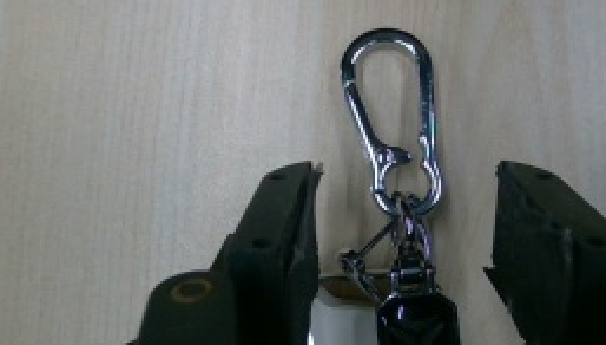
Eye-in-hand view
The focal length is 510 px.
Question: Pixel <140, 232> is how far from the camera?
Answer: The camera is 0.129 m from pixel <140, 232>.

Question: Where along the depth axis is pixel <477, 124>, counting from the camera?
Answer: It's roughly 0.118 m from the lens.

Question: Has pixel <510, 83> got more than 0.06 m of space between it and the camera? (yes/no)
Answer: Yes

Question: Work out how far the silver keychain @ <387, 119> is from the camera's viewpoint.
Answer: Roughly 0.121 m.

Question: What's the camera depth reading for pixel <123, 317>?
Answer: Somewhere near 0.129 m.

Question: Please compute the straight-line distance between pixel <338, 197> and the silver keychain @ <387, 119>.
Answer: 0.022 m

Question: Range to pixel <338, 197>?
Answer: Approximately 0.122 m.

